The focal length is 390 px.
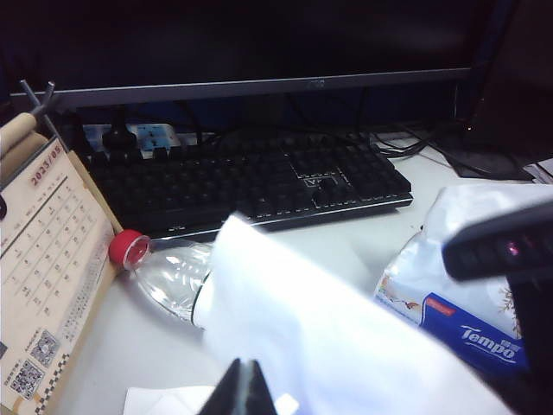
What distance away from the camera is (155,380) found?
0.298m

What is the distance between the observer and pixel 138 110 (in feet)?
1.769

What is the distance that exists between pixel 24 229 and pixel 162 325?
5.30 inches

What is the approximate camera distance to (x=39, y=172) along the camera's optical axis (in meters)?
0.274

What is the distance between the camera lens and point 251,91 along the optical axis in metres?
0.429

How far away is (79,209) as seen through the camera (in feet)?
1.015

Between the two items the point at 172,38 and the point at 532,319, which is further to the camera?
the point at 172,38

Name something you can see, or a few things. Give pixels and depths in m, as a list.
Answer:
- keyboard (243,181): 0.452 m

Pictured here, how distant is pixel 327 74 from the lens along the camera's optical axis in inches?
18.71

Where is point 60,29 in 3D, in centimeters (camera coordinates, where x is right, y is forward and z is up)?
(-17.8, 31.3, 14.2)

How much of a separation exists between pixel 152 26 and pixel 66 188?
16.0cm

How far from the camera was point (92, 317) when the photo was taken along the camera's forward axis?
0.318 m

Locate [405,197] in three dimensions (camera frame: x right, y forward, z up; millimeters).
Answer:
(155, 501, 14)

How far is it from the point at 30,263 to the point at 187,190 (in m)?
0.191

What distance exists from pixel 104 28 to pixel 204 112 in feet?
0.814

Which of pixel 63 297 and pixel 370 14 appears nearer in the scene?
pixel 63 297

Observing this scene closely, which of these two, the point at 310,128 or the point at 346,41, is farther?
the point at 310,128

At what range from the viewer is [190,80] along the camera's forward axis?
39.1 centimetres
